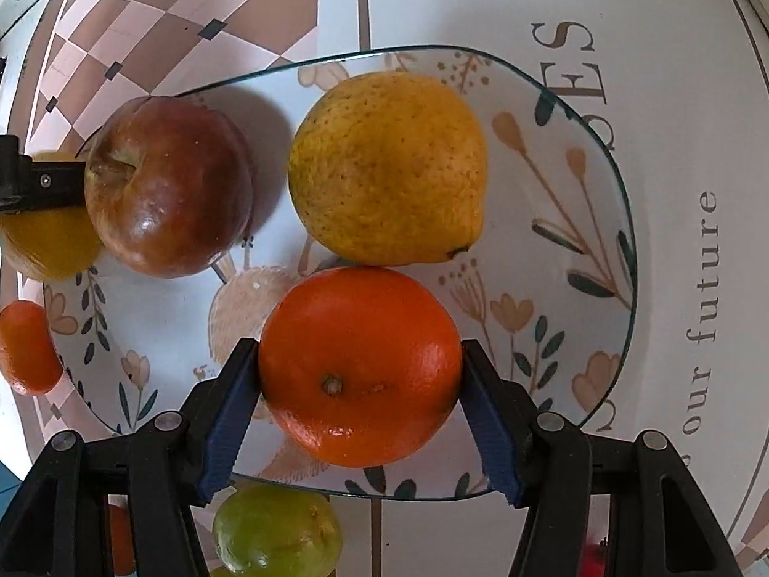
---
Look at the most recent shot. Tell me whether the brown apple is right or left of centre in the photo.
left
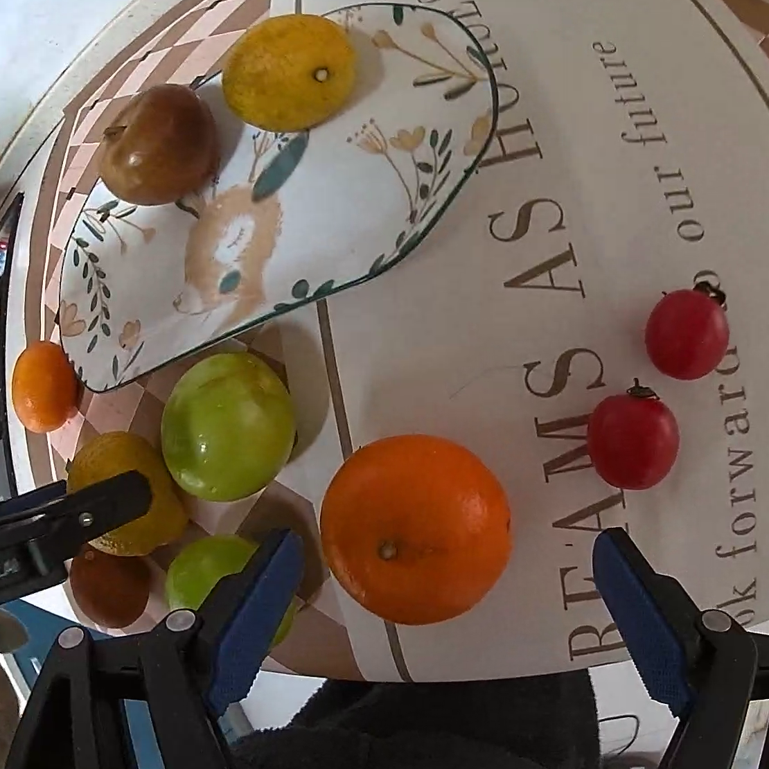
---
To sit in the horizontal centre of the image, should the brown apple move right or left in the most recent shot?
right
